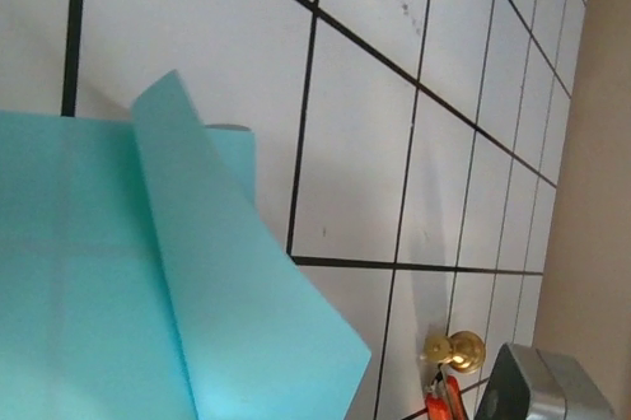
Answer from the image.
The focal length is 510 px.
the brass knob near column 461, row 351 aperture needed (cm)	2.3
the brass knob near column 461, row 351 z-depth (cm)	34.1
